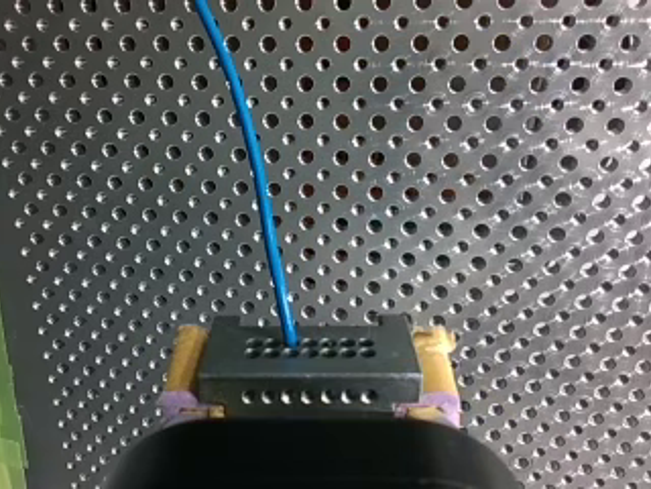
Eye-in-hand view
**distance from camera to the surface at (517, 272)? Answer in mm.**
358 mm.

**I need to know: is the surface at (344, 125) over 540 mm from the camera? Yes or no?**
No.

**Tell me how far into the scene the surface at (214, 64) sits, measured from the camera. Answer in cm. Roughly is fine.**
34 cm.

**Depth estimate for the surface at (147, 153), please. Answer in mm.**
367 mm.

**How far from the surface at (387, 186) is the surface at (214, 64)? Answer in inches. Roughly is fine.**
5 in.

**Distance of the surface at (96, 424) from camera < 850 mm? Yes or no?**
Yes.

